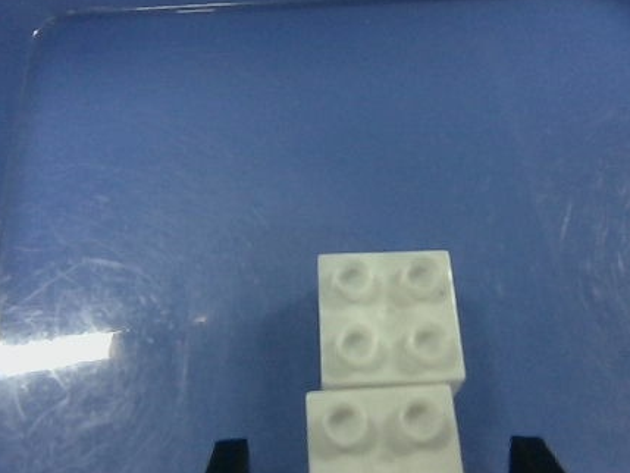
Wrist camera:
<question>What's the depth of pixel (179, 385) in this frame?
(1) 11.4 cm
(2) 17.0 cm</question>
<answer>(2)</answer>
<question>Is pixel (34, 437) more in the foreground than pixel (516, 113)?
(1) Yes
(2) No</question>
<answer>(1)</answer>
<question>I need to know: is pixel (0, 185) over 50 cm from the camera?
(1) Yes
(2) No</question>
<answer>(2)</answer>
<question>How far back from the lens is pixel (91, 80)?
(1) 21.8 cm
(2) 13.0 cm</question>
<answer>(1)</answer>
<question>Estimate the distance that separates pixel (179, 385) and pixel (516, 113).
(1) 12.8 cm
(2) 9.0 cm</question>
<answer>(1)</answer>
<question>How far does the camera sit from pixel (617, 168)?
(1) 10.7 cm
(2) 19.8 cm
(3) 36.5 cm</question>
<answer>(2)</answer>
